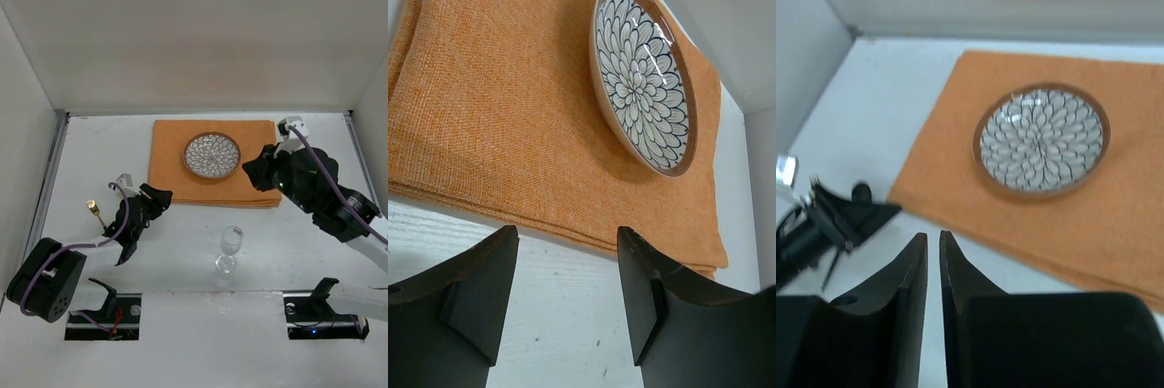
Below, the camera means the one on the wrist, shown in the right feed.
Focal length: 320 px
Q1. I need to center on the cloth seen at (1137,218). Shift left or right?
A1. right

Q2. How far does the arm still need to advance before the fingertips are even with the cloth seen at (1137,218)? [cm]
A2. 16.4 cm

